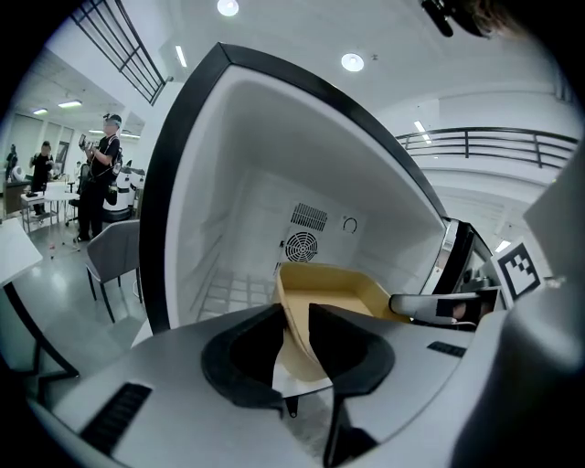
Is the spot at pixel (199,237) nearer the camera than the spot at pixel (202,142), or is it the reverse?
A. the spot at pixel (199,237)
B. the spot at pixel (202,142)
B
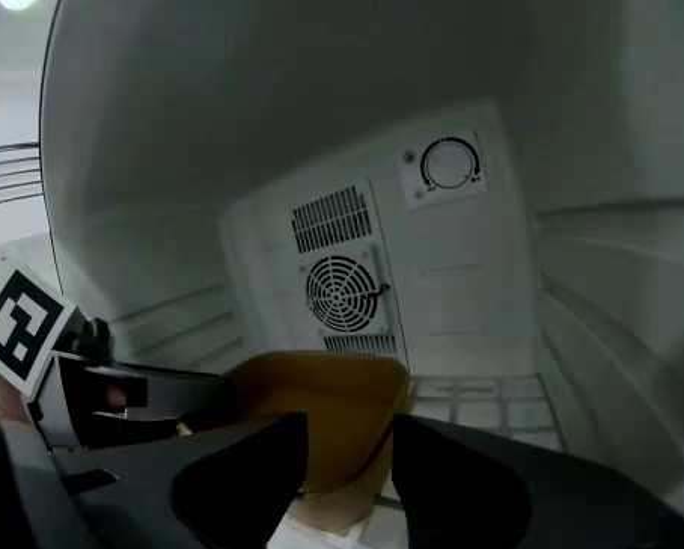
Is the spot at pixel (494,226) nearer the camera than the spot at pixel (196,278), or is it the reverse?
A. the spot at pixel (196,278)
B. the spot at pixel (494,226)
B
